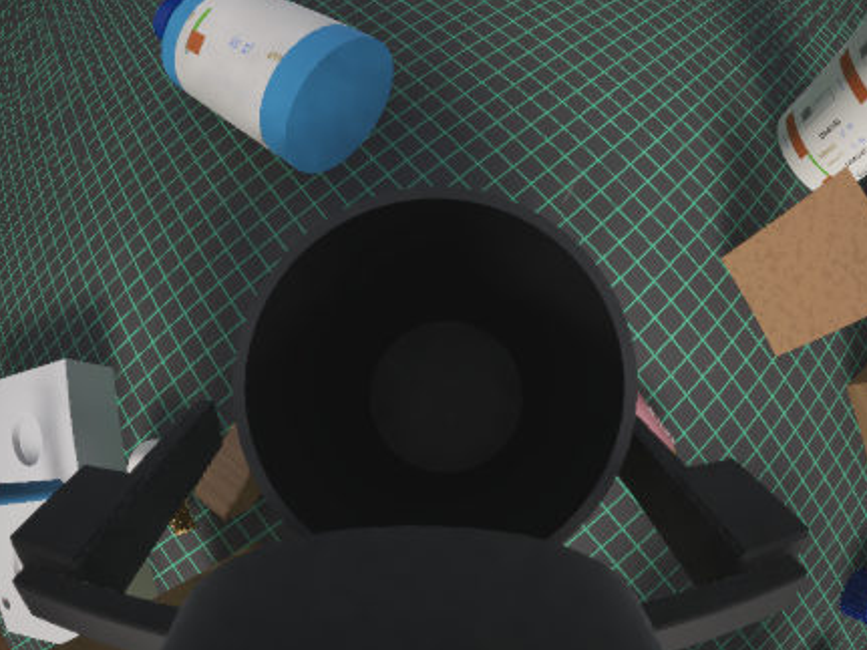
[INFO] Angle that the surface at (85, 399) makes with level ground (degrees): 90°
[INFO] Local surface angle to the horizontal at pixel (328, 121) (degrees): 90°
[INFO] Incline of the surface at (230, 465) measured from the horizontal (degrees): 0°
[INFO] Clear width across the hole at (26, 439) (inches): 1 inch
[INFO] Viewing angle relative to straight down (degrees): 11°
